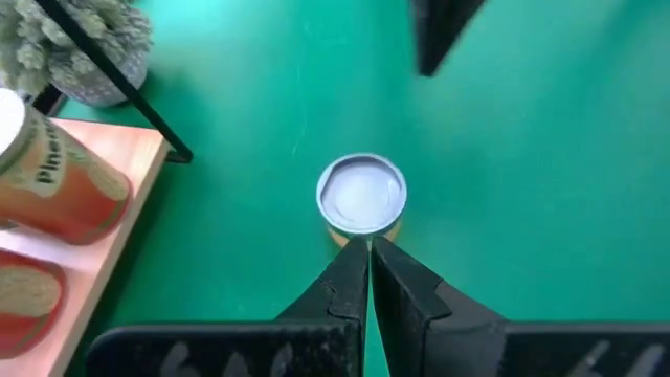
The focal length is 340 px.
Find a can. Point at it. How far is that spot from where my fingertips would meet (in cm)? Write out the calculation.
Where the fingertips would meet: pixel (369, 251), depth: about 11.0 cm
Can: pixel (66, 194), depth: about 21.7 cm
Forward = object depth - fingertip depth = 21.7 - 11.0 = 10.7 cm
Right of the fingertips: about -18.6 cm
Down from the fingertips: about -1.7 cm
Total distance = sqrt(forward^2 + right^2 + down^2) = sqrt(10.7^2 + (-18.6)^2 + (-1.7)^2) = 21.5 cm
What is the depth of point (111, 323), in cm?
26.6
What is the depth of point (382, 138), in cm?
32.4
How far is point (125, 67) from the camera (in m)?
0.341
